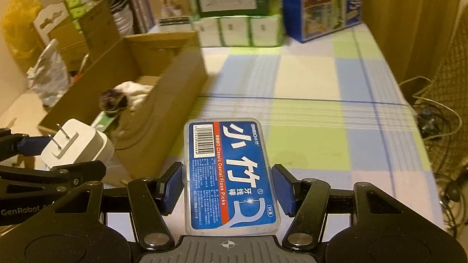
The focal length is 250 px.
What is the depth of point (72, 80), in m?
1.186
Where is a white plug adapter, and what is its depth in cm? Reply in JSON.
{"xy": [77, 142], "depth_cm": 18.6}
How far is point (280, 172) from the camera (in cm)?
12.0
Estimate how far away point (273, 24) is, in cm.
62.3
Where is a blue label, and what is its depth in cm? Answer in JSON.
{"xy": [231, 194], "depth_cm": 12.2}
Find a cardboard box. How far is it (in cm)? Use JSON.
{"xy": [182, 60], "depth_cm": 46.3}
